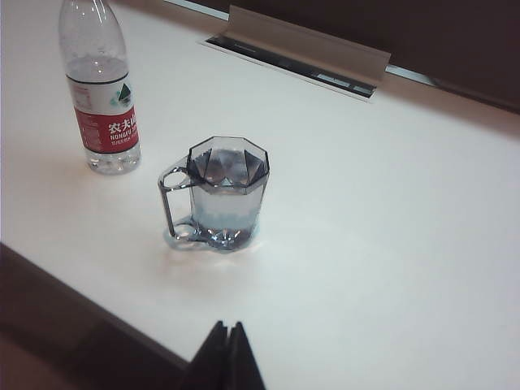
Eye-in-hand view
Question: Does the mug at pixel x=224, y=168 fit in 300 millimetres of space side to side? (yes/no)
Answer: Yes

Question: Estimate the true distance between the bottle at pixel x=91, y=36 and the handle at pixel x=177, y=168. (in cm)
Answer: 14.9 centimetres

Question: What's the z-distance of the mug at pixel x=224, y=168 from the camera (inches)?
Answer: 15.4 inches

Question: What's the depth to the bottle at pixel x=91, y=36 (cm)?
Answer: 35.0 centimetres

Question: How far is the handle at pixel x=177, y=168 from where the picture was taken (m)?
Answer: 0.347 metres

